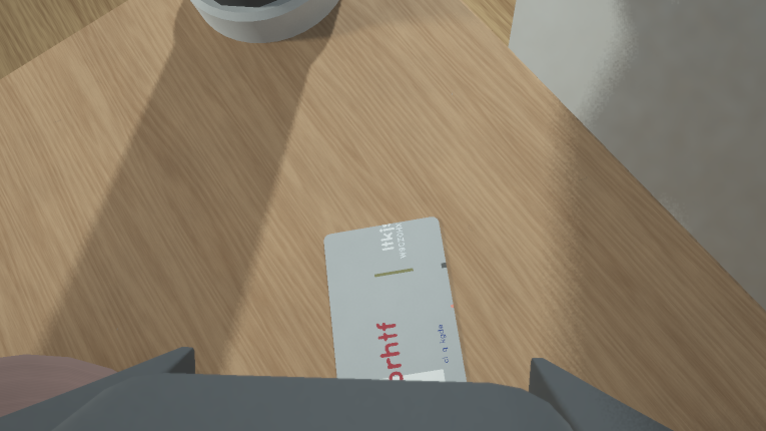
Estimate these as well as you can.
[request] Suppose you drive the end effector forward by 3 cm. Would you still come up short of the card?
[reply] yep
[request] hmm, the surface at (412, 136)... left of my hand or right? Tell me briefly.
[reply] Right, no doubt.
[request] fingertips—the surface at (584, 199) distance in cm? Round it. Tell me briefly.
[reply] approx 13 cm
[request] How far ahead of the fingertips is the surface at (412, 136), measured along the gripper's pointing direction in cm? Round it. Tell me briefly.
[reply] Looks like 11 cm.
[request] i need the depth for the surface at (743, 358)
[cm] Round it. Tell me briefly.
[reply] Close to 19 cm.
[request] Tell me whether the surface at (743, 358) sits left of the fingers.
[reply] nope
